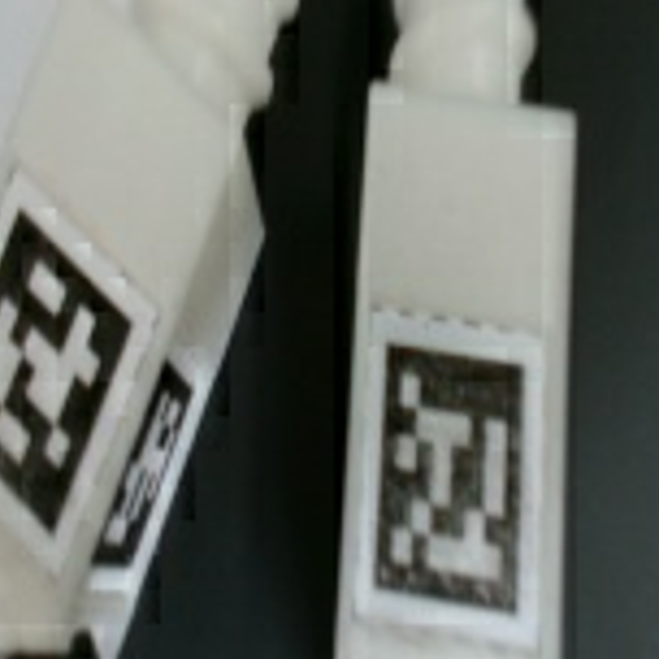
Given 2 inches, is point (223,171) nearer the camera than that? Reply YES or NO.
NO

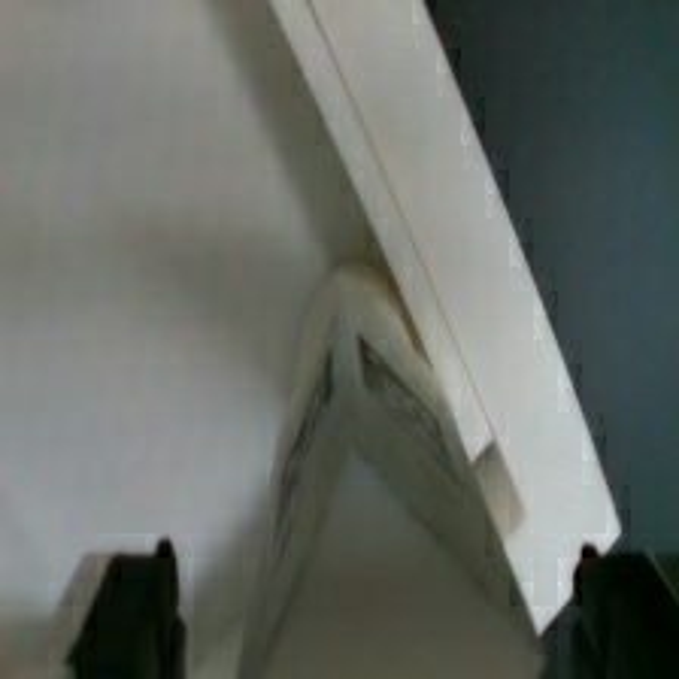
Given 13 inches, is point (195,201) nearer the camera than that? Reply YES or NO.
YES

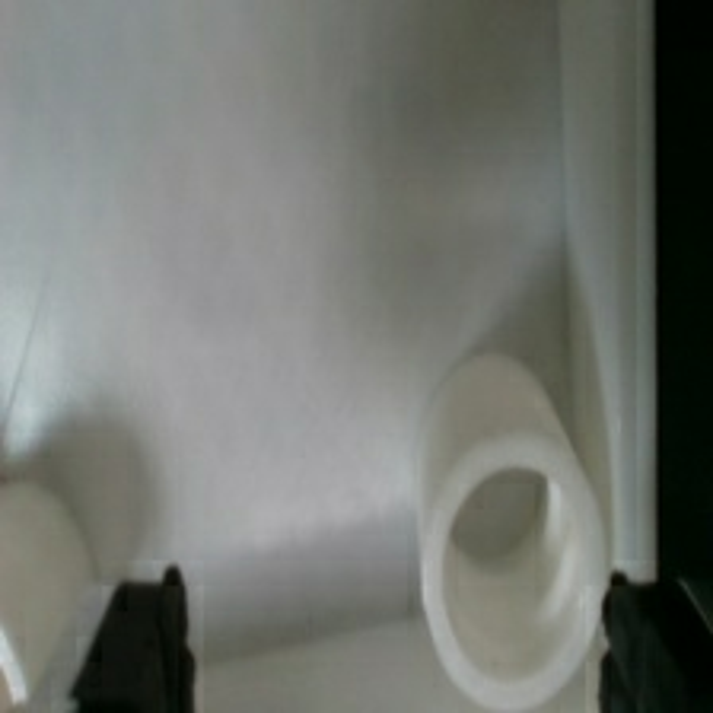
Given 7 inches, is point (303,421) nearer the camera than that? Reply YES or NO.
YES

